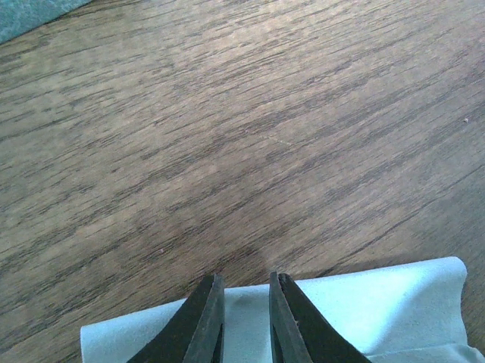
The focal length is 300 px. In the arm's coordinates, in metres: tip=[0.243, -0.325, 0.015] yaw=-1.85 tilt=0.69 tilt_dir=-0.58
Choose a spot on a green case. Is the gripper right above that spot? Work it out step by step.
Green case: at (30, 15)
Where the gripper would land: (243, 289)
Error right in the image ≈ -0.072 m
Error up in the image ≈ 0.089 m
Image right, in the arm's axes = (cos(yaw), sin(yaw)) = (cos(-1.85), sin(-1.85)) = (-0.276, -0.961)
Image up, in the arm's axes = (-sin(yaw), cos(yaw)) = (0.961, -0.276)
Move = error right × image right + error up × image up = -0.072 × (-0.276, -0.961) + 0.089 × (0.961, -0.276) = (0.105, 0.045) m
Target = tip + move = (0.243, -0.325) + (0.105, 0.045) = (0.348, -0.280) m
Length of the move = √(0.105² + 0.045²) = 0.114 m
Lined up (within 0.02 m)? 0.114 ≥ 0.02, so no
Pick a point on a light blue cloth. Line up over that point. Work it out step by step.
Light blue cloth: at (371, 302)
Where the gripper would land: (243, 289)
Error right in the image ≈ 0.048 m
Error up in the image ≈ -0.006 m
Image right, in the arm's axes = (cos(yaw), sin(yaw)) = (cos(-1.85), sin(-1.85)) = (-0.276, -0.961)
Image up, in the arm's axes = (-sin(yaw), cos(yaw)) = (0.961, -0.276)
Move = error right × image right + error up × image up = 0.048 × (-0.276, -0.961) + (-0.006) × (0.961, -0.276) = (-0.019, -0.044) m
Target = tip + move = (0.243, -0.325) + (-0.019, -0.044) = (0.224, -0.369) m
Length of the move = √((-0.019)² + (-0.044)²) = 0.048 m
Lined up before moving (within 0.02 m)? 0.048 ≥ 0.02, so no
